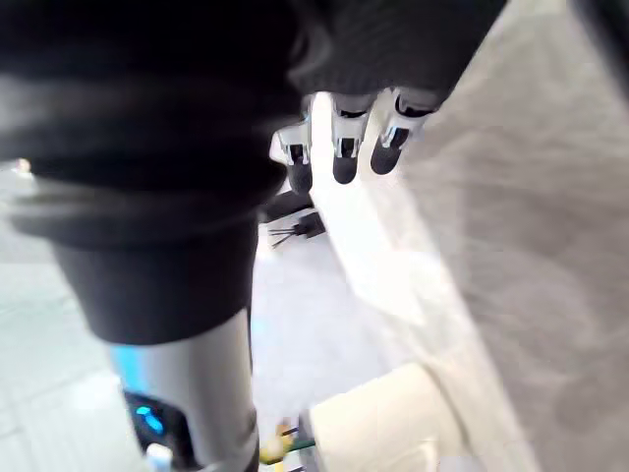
Looking at this photo, is pixel 572,195 or pixel 538,324 farther from where the picture was taken? Reply in plain English. Checking pixel 572,195 against pixel 538,324, the farther from the camera turns out to be pixel 538,324.
Find the distance between pixel 555,134 and the camera. Reply in plain English. From the lens, pixel 555,134 is about 15.9 cm away.
Which one is closer to the lens, pixel 148,93 or pixel 536,208, in this image? Reply in plain English. Comparing pixel 148,93 and pixel 536,208, the smaller distance from the camera belongs to pixel 148,93.
Distance between pixel 536,208 and pixel 572,195 please
Reply in plain English. The vector from pixel 536,208 to pixel 572,195 has a length of 1.8 cm.
Compute the norm of the vector from pixel 335,152 to pixel 148,93. Reply in plain English. Taking depth into account, pixel 335,152 and pixel 148,93 are 11.4 cm apart.
depth of pixel 335,152
Reply in plain English. The picture puts pixel 335,152 at a depth of 15.0 cm.
